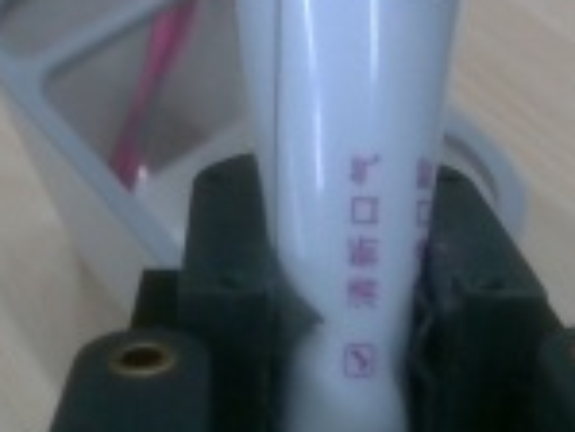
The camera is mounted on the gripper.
how far away is the surface at (268, 430) from the camera in this shot
Report lengths in inches. Digits only. Answer: 3.2
how far away is the surface at (40, 86) from the camera in this shot
Report lengths in inches. Digits only. Answer: 8.4
how far away is the surface at (326, 148) from the camera in this shot
Report lengths in inches. Digits only. Answer: 3.3
how far away is the surface at (133, 430) from the camera in this shot
Report lengths in inches. Digits only. Answer: 2.4
